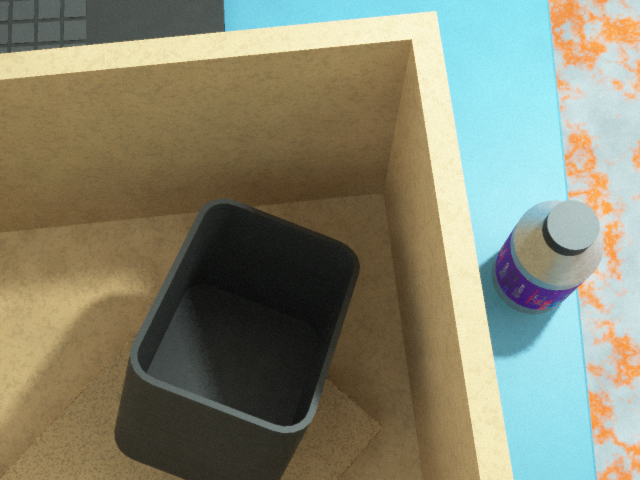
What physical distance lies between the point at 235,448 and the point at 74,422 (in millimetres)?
150

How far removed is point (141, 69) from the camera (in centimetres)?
45.2

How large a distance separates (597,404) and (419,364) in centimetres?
79.8

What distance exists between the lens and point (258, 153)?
1.859ft

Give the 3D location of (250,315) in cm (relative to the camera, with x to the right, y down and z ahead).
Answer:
(-4.5, 4.8, 60.1)

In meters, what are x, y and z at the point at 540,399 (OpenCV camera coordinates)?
(0.146, 0.105, 0.620)

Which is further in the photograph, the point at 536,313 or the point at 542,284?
the point at 536,313

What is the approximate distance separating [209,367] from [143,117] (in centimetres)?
16.0

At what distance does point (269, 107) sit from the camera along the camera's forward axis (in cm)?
50.7

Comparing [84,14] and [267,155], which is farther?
[84,14]

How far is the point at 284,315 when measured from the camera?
608 millimetres

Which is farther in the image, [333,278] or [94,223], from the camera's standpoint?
[94,223]

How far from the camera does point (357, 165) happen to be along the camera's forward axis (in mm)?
604

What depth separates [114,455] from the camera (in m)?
0.58

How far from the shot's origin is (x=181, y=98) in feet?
1.59

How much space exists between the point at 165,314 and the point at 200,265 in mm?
61

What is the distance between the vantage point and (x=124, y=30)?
2.255 feet

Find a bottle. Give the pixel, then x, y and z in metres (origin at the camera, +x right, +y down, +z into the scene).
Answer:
[548,255], at (0.134, 0.009, 0.551)
